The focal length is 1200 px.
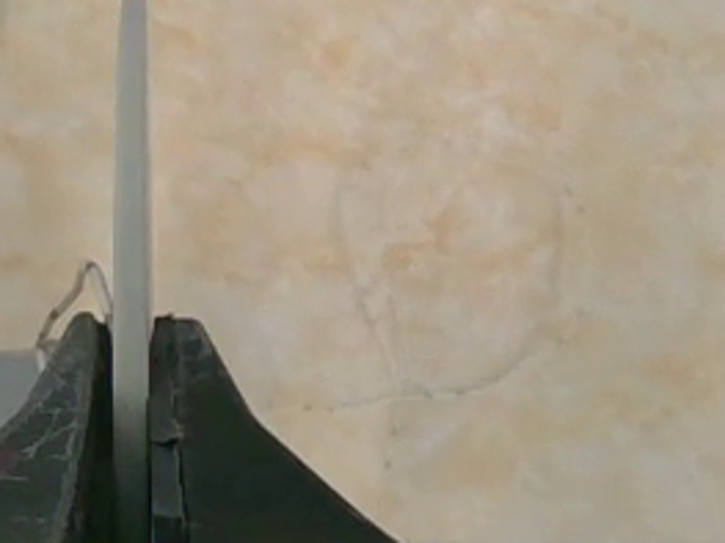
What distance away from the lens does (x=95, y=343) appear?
4.97 inches

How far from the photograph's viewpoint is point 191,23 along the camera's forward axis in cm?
56.9

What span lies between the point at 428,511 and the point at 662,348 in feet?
0.419

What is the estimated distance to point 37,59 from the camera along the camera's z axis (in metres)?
0.554

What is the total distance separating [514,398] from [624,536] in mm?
71

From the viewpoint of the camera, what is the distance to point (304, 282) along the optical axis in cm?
54.2

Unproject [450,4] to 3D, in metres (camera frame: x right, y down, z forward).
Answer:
(0.041, -0.131, 0.587)

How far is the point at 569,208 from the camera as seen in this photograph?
566mm

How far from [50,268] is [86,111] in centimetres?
7.8

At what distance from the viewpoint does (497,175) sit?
22.31 inches

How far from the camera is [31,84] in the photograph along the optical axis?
0.550 m

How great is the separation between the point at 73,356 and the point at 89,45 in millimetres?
465

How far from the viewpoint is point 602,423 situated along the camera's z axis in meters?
0.542

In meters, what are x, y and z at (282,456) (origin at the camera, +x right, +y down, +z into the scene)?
(-0.007, 0.015, 0.098)

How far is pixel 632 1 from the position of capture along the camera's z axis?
0.600 metres

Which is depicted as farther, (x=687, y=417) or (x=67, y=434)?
(x=687, y=417)

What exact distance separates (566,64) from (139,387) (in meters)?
0.499

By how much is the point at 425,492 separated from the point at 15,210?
220mm

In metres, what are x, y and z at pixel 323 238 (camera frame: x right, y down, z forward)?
(-0.019, -0.016, 0.548)

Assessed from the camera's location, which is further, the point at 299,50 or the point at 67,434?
the point at 299,50
